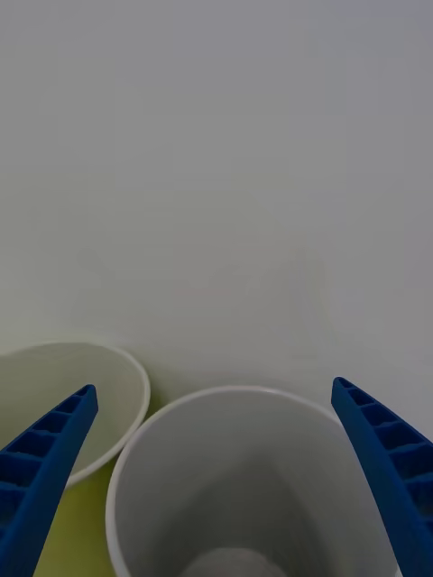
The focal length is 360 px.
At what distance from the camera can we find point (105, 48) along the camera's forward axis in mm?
285

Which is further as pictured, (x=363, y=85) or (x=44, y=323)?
(x=44, y=323)

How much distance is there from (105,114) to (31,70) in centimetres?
7.2

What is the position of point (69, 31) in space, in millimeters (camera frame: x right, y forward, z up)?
(-116, 283, 211)

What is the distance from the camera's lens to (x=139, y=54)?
279 millimetres

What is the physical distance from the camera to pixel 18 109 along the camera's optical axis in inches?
12.53

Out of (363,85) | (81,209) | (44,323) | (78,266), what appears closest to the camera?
(363,85)

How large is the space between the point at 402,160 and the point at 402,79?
2.13 inches

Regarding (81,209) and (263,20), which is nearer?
(263,20)

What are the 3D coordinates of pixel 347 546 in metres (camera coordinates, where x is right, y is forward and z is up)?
(0.112, 0.291, -0.213)

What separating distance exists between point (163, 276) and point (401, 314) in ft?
0.707

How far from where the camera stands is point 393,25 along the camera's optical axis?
0.234 metres

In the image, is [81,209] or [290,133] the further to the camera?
[81,209]

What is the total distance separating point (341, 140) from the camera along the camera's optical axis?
0.270 metres

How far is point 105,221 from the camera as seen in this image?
0.332m

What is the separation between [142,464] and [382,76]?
0.350 m

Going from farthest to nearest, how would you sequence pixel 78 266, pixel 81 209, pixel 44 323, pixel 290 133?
1. pixel 44 323
2. pixel 78 266
3. pixel 81 209
4. pixel 290 133

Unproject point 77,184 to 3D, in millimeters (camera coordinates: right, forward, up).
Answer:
(-127, 330, 100)

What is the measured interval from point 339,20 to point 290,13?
0.113 ft

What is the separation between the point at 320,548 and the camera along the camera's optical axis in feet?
1.097

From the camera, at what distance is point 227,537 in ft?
1.343

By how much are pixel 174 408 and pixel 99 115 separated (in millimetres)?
270

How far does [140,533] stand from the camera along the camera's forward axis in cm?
29.9
